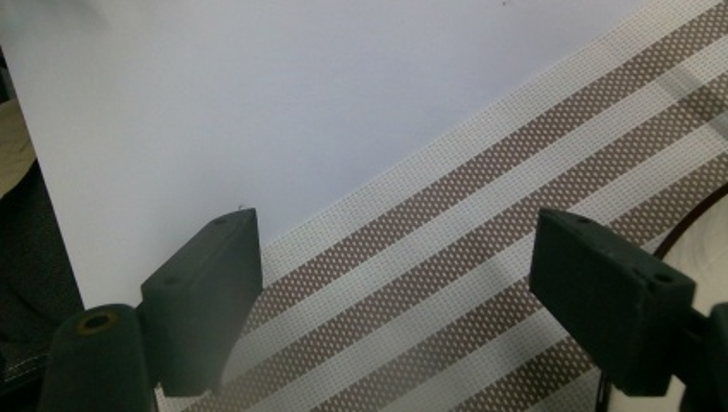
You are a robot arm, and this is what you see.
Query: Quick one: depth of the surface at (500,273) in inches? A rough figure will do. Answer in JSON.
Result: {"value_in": 5}
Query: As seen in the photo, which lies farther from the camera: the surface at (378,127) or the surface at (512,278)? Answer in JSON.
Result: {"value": "surface at (378,127)"}
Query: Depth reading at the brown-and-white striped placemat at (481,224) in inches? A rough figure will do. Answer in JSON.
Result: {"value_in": 5}
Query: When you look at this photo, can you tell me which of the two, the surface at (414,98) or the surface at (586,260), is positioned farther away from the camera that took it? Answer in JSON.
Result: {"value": "surface at (414,98)"}
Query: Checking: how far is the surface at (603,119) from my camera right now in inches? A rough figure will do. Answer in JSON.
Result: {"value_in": 5}
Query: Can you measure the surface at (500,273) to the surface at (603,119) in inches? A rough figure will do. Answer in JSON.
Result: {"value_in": 3}
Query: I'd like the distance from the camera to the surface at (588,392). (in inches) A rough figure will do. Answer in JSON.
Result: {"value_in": 5}
